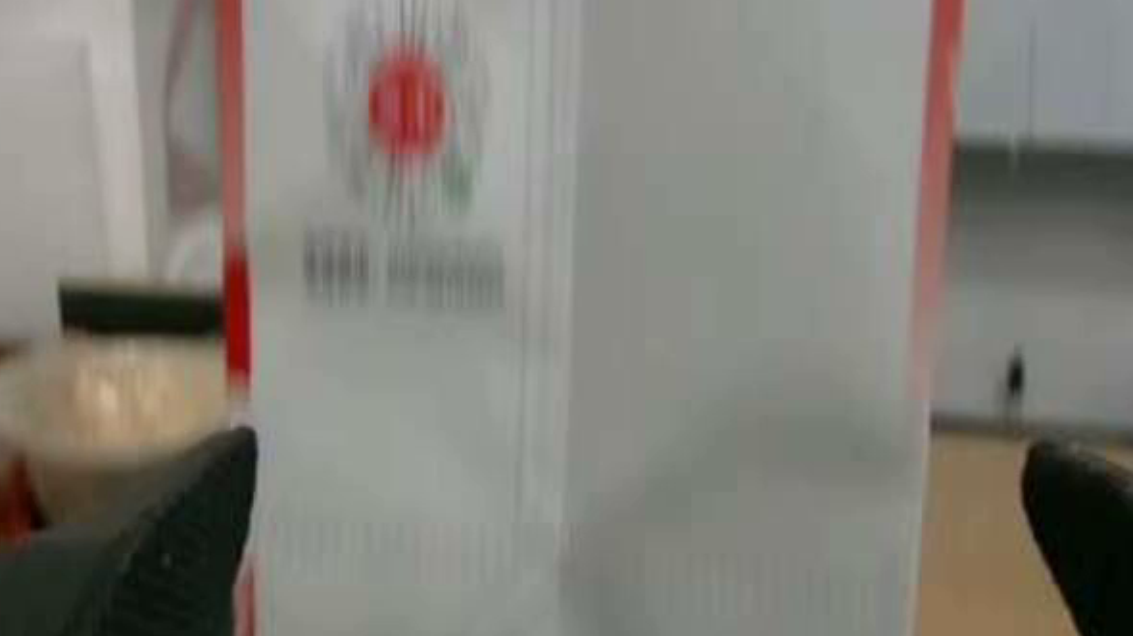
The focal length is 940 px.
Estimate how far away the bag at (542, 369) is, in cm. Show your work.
Real span ≈ 17.8 cm
Edge pixels: (252, 369), (924, 369)
Apparent span = 924 - 252 = 672 px
Depth = focal length × real span / apparent span = 940 × 17.8 / 672 = 24.9 cm
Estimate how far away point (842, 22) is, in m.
0.22
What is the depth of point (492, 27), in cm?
24.2
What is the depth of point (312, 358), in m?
0.26
